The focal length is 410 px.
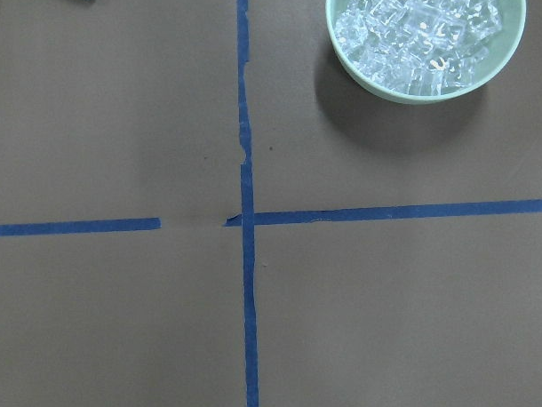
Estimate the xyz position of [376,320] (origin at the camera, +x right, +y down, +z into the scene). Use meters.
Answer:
(0.082, 0.091, 0.320)

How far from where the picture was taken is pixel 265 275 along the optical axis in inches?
12.94

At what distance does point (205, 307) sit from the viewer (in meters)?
0.33

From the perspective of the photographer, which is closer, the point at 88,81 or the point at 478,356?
the point at 478,356

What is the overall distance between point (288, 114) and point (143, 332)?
0.699 feet

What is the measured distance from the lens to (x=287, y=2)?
0.34m

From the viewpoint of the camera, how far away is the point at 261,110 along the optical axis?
339 millimetres

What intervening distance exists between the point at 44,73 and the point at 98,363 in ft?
0.82

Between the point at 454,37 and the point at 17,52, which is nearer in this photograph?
the point at 454,37

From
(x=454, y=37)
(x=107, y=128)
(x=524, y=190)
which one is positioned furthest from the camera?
(x=107, y=128)

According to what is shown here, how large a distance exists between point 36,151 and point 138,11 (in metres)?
0.15

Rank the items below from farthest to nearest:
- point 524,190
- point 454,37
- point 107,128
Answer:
1. point 107,128
2. point 524,190
3. point 454,37

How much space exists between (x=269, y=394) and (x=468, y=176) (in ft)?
0.76

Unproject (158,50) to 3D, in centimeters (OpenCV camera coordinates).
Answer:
(-9.6, -13.1, 35.0)

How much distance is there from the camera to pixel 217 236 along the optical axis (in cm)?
33.4

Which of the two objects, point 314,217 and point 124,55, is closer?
point 314,217

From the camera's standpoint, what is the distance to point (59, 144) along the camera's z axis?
1.149 feet

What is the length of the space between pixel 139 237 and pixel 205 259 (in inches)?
2.30

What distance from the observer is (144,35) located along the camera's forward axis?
1.156 feet

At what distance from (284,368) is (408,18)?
28.3 cm

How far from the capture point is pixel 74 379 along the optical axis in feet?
1.09

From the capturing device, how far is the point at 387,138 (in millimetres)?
330

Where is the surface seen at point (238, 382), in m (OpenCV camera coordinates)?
(-0.025, 0.141, 0.324)
